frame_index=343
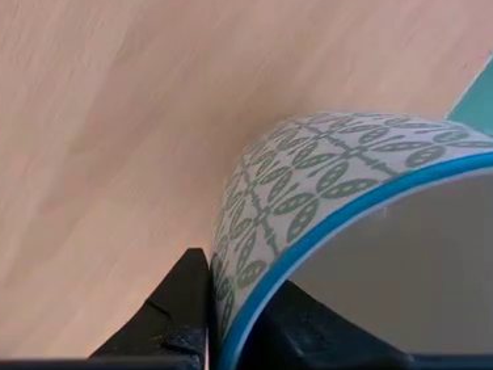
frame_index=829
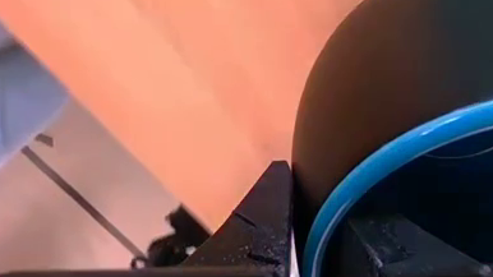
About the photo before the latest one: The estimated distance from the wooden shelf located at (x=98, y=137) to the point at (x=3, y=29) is 5.5 centimeters.
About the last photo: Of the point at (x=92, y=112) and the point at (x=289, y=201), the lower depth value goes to the point at (x=289, y=201).
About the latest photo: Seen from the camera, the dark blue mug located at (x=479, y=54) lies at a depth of 6.8 centimeters.
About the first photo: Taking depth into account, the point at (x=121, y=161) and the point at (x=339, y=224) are 12.9 centimeters apart.
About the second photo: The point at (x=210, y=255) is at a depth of 6.3 centimeters.
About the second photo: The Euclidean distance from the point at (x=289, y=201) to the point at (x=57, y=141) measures 212.6 centimeters.
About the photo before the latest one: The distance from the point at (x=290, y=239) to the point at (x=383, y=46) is 12.8 centimeters.
